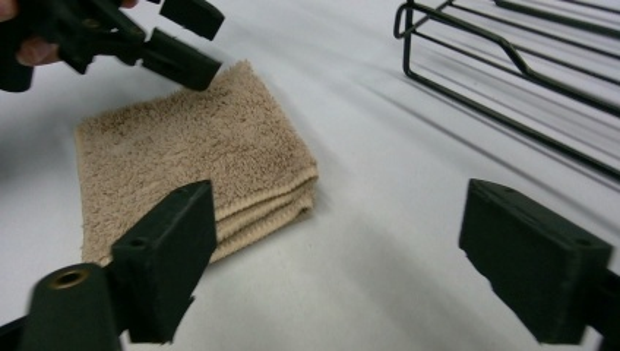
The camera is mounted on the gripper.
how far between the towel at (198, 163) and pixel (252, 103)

5.2 cm.

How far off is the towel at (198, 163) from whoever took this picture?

18.2 cm.

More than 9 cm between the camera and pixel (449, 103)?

Yes.

